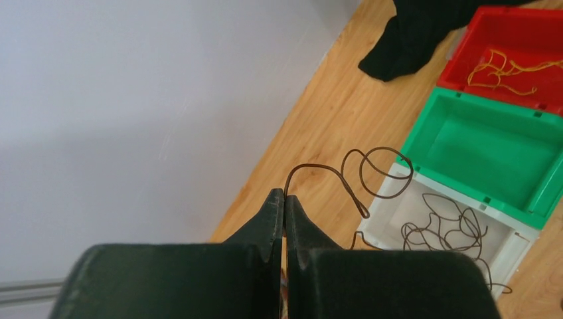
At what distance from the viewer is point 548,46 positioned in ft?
1.248

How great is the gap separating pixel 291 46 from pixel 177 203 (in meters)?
0.419

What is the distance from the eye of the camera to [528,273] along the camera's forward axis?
357 mm

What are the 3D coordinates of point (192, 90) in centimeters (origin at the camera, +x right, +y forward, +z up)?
(-16.9, 51.6, 13.1)

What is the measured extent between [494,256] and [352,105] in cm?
34.6

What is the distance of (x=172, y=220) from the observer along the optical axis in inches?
25.85

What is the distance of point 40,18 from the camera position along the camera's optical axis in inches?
13.91

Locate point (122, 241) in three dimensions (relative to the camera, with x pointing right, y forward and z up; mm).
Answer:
(-351, 607, -169)

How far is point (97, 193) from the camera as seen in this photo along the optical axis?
517 millimetres

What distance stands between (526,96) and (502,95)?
0.269 ft

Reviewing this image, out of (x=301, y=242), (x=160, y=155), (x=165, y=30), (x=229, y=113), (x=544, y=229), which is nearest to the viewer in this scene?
(x=301, y=242)

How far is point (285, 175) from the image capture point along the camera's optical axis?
0.647m

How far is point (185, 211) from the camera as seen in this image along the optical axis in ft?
2.175

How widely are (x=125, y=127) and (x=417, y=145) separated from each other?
47.2 centimetres

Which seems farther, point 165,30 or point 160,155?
point 160,155

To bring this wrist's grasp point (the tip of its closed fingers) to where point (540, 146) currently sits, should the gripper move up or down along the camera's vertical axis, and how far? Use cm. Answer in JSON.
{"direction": "up", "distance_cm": 3.9}

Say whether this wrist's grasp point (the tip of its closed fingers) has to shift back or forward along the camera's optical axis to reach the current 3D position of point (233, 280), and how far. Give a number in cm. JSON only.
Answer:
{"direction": "back", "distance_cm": 11.7}

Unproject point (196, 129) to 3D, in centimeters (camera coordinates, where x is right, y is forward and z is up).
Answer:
(-17.7, 56.4, 6.5)

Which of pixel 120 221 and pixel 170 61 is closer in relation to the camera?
pixel 170 61

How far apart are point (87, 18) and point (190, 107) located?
197mm

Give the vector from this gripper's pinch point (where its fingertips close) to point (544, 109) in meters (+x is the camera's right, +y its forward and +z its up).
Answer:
(0.293, 0.171, 0.079)

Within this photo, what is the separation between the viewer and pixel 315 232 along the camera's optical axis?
0.300 ft

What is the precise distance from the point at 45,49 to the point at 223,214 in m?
0.492

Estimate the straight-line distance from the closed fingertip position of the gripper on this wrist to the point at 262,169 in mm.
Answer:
552

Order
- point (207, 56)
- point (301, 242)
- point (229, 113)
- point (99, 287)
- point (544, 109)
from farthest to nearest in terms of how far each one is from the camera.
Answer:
point (229, 113) > point (207, 56) > point (544, 109) > point (301, 242) > point (99, 287)

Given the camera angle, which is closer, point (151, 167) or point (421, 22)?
point (421, 22)

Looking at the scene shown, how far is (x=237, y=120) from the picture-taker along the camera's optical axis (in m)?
0.608
